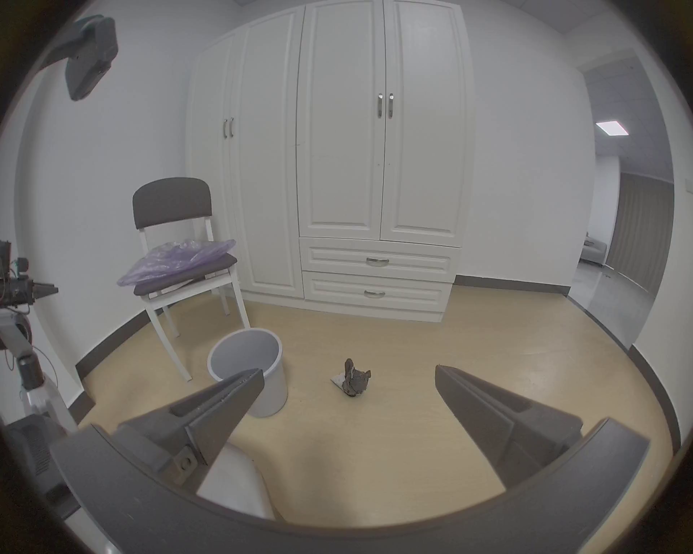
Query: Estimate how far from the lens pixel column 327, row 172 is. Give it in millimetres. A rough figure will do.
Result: About 771 mm.
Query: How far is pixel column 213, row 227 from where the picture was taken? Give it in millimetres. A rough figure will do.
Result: About 984 mm.
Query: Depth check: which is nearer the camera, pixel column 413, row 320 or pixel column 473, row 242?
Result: Pixel column 413, row 320.
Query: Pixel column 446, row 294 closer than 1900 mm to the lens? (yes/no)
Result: Yes.
